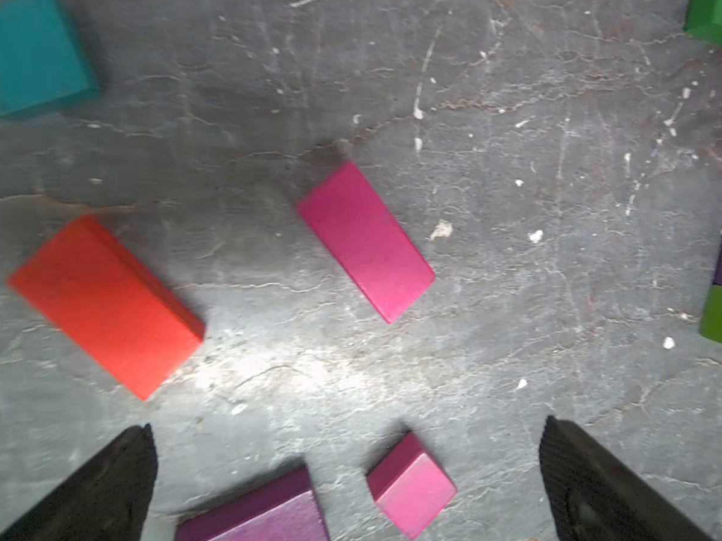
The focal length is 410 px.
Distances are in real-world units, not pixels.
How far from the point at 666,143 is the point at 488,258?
0.383 ft

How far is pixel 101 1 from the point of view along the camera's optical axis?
0.132 m

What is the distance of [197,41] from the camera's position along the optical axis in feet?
0.468

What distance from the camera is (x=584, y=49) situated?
0.619ft

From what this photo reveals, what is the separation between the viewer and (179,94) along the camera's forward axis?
14.5 centimetres

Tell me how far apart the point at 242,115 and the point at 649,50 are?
0.204 m

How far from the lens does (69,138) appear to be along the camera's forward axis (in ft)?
0.454

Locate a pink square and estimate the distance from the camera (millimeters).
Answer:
[411,487], 193 millimeters

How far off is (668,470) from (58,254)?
333 millimetres

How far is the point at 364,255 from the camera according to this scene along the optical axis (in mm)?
164

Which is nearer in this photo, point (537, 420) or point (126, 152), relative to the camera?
point (126, 152)

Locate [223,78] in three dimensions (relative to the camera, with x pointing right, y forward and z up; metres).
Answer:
(-0.053, 0.148, 0.070)

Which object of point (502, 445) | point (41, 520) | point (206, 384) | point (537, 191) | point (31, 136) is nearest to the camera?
point (41, 520)

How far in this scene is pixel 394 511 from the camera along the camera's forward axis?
0.634 ft

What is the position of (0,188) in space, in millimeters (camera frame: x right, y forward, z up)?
(-127, 136, 27)

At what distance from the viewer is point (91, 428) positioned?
0.534 feet

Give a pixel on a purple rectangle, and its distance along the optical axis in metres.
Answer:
(251, 534), 0.176 metres

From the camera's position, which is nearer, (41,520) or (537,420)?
(41,520)

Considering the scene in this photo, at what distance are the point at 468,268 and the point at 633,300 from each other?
104 mm
